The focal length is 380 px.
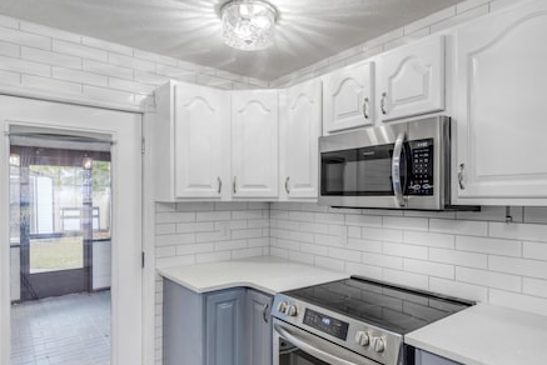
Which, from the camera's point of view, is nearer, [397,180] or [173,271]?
[397,180]

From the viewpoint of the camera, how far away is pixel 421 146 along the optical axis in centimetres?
169

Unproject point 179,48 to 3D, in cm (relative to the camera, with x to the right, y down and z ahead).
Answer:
(-63, -91, 265)

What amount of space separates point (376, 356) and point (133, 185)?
1.93m

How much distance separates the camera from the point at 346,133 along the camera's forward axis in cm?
207

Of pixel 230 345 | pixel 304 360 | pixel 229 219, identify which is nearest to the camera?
pixel 304 360

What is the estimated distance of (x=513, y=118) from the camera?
1435 mm

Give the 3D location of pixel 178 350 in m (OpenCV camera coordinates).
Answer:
(-0.62, 1.11, 2.46)

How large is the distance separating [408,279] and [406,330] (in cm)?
75

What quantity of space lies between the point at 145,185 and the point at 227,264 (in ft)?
2.73

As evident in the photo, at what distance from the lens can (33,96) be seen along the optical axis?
2.31m

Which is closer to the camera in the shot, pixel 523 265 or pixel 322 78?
pixel 523 265

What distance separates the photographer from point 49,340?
235 cm

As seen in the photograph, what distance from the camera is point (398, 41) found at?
90.9 inches

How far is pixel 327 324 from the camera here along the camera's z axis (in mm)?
1723

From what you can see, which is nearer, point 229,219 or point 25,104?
point 25,104

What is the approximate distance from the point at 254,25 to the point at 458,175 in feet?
4.22

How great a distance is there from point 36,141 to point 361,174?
1.93 meters

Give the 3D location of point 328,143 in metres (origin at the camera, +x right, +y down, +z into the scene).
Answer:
(0.32, -0.22, 2.19)

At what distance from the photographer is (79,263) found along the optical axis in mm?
2459

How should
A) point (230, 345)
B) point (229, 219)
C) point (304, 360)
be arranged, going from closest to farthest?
point (304, 360), point (230, 345), point (229, 219)

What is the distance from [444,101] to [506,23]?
36 cm

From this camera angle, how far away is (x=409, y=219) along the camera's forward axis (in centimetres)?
218
